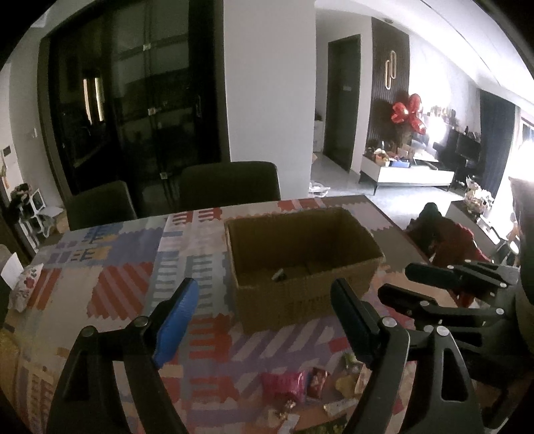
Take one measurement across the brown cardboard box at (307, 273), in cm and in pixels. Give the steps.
Physical span ≈ 19.8 cm
Endpoints: (299, 211), (313, 318)
Span in the image = √((313 - 299)² + (318 - 211)²) = 108 px
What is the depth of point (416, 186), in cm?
246.5
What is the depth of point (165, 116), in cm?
114.8
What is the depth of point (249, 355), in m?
0.305
